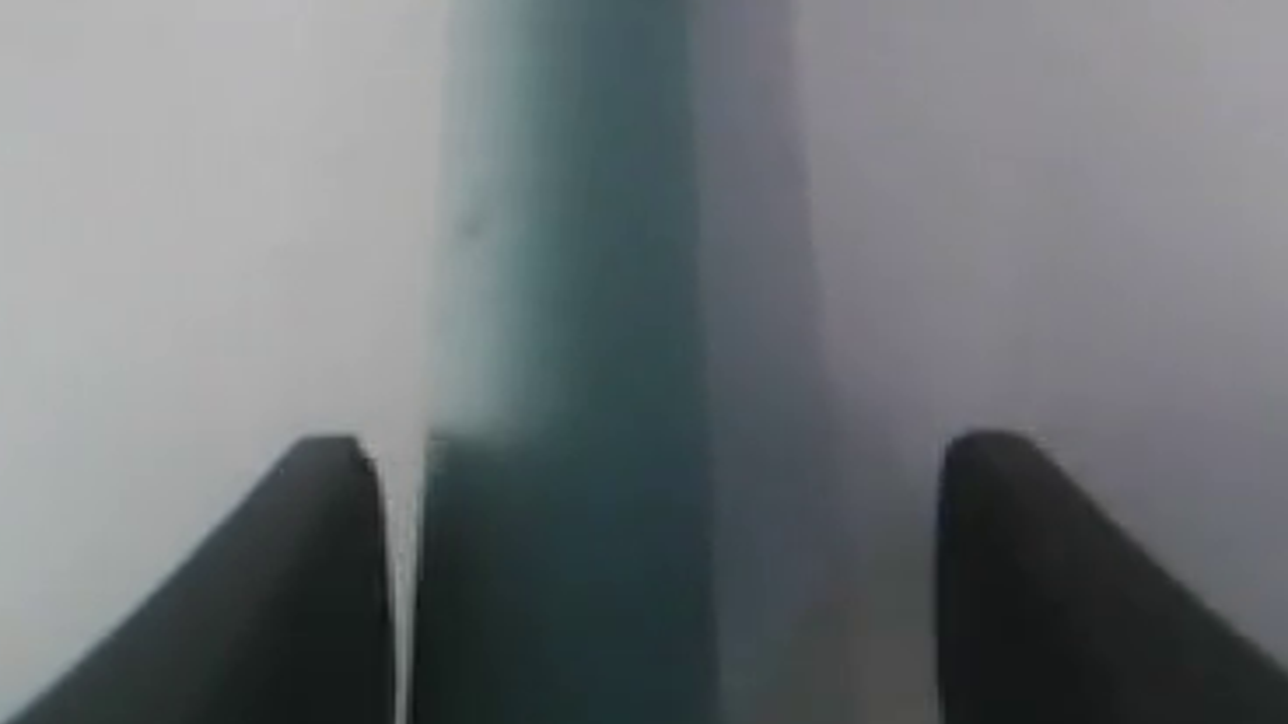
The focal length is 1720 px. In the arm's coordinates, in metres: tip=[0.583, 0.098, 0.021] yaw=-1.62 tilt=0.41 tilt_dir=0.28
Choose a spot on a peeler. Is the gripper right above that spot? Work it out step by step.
Peeler: pixel (579, 225)
Where the gripper would land: (631, 573)
Gap right in the picture ~ -0.003 m
Gap up in the picture ~ 0.024 m
Picture right, in the arm's axes = (cos(yaw), sin(yaw)) = (cos(-1.62), sin(-1.62)) = (-0.049, -0.999)
Picture up, in the arm's axes = (-sin(yaw), cos(yaw)) = (0.999, -0.049)
Move = gap right * picture right + gap up * picture up = -0.003 * (-0.049, -0.999) + 0.024 * (0.999, -0.049) = (0.024, 0.002) m
Target = tip + move = (0.583, 0.098) + (0.024, 0.002) = (0.607, 0.100) m
Distance to move = sqrt(0.024**2 + 0.002**2) = 0.024 m
Lined up (within 0.02 m)? 0.024 >= 0.02, so no
